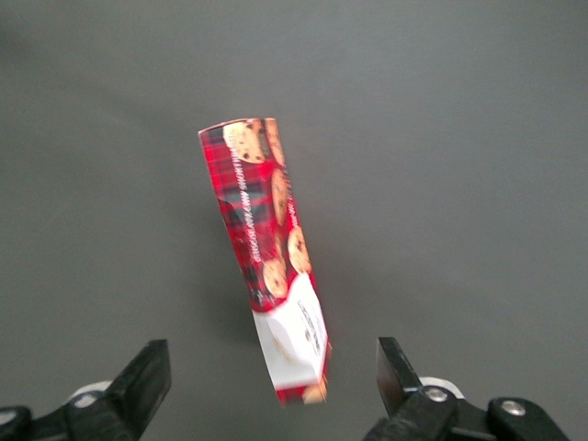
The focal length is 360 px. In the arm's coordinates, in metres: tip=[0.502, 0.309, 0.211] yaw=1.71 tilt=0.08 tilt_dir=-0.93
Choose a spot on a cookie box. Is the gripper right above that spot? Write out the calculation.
Cookie box: at (266, 247)
Spot straight below the gripper: (295, 244)
Gap right in the picture ≈ -0.019 m
Gap up in the picture ≈ 0.011 m
Picture right, in the arm's axes = (cos(yaw), sin(yaw)) = (cos(1.71), sin(1.71)) = (-0.139, 0.990)
Picture up, in the arm's axes = (-sin(yaw), cos(yaw)) = (-0.990, -0.139)
Move = gap right · picture right + gap up · picture up = -0.019 · (-0.139, 0.990) + 0.011 · (-0.990, -0.139) = (-0.008, -0.020) m
Goal = tip + move = (0.502, 0.309) + (-0.008, -0.020) = (0.494, 0.289) m
Length of the move = √((-0.008)² + (-0.020)²) = 0.022 m
Lined up (within 0.02 m)? 0.022 ≥ 0.02, so no
